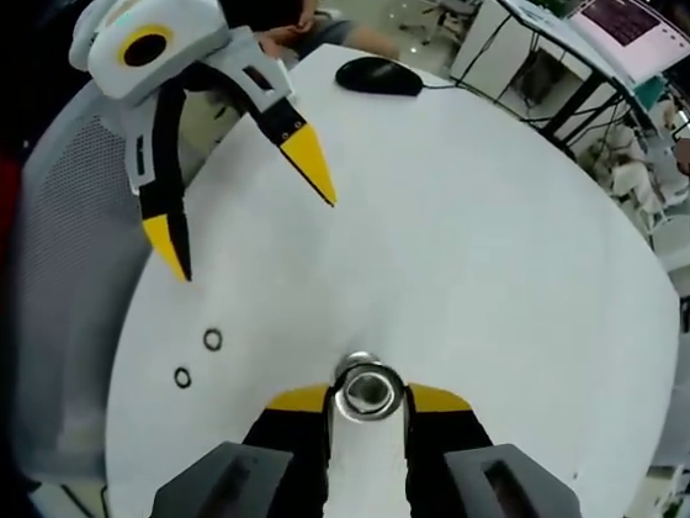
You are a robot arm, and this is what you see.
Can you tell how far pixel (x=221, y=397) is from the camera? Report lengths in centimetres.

17.8 cm or so.

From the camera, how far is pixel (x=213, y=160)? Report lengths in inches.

It's 9.4 in away.

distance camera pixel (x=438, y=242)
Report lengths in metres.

About 0.229 m.

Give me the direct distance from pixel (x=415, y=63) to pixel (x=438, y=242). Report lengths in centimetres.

~195.3 cm

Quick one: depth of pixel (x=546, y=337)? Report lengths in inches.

Roughly 8.3 in from the viewpoint.

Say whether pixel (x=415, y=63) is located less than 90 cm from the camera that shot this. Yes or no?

No.

